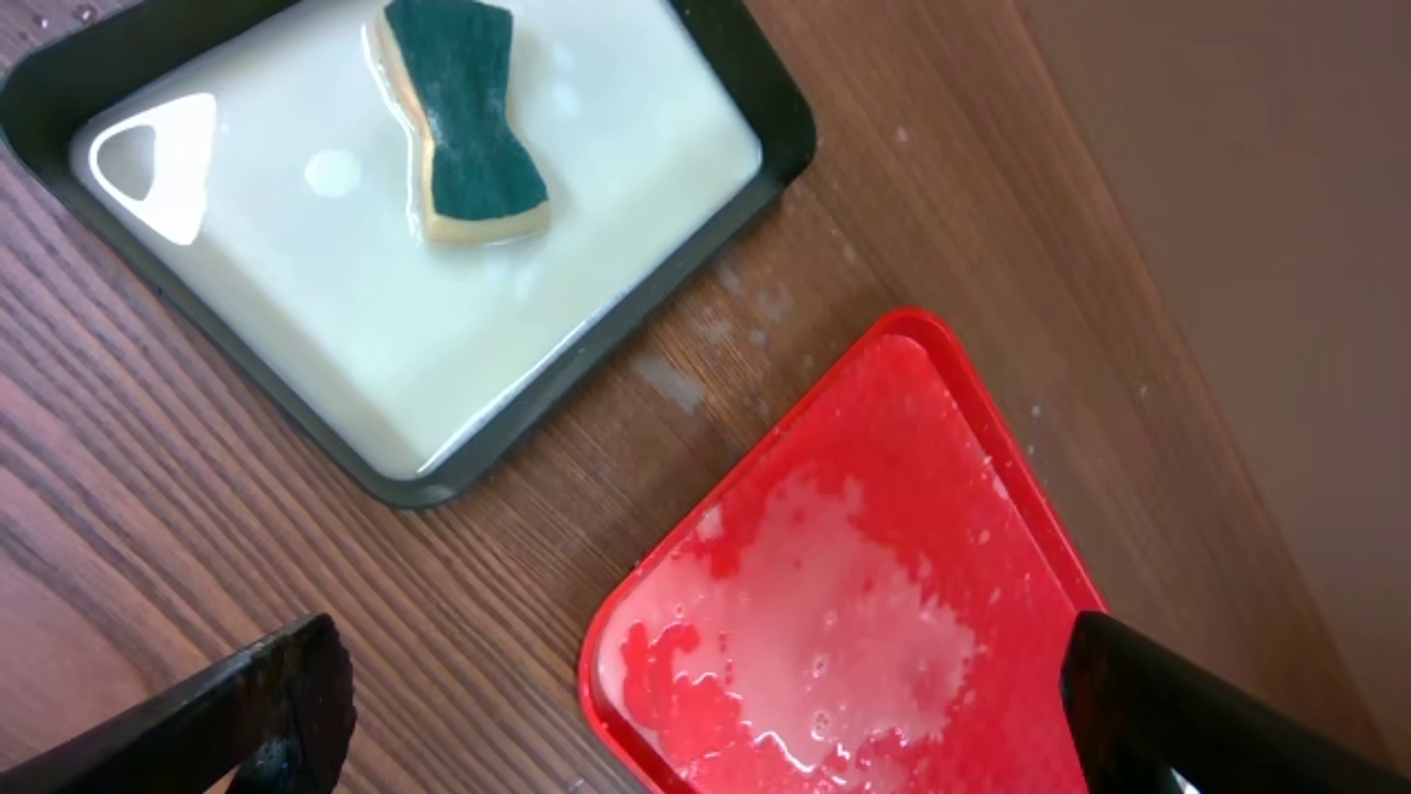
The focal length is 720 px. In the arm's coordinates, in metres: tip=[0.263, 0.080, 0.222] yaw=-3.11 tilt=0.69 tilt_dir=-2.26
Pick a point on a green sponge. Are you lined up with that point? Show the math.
Green sponge: at (461, 115)
Spot straight below the gripper: (450, 508)
Offset right in the picture: about 0.001 m
Offset up in the picture: about 0.154 m
Picture right, in the arm's axes = (cos(yaw), sin(yaw)) = (cos(-3.11), sin(-3.11)) = (-1.000, -0.032)
Picture up, in the arm's axes = (-sin(yaw), cos(yaw)) = (0.032, -1.000)
Move = offset right * picture right + offset up * picture up = 0.001 * (-1.000, -0.032) + 0.154 * (0.032, -1.000) = (0.004, -0.154) m
Target = tip + move = (0.263, 0.080) + (0.004, -0.154) = (0.267, -0.074) m
Distance to move = sqrt(0.004^2 + (-0.154)^2) = 0.154 m
Lined up (within 0.02 m)? 0.154 >= 0.02, so no
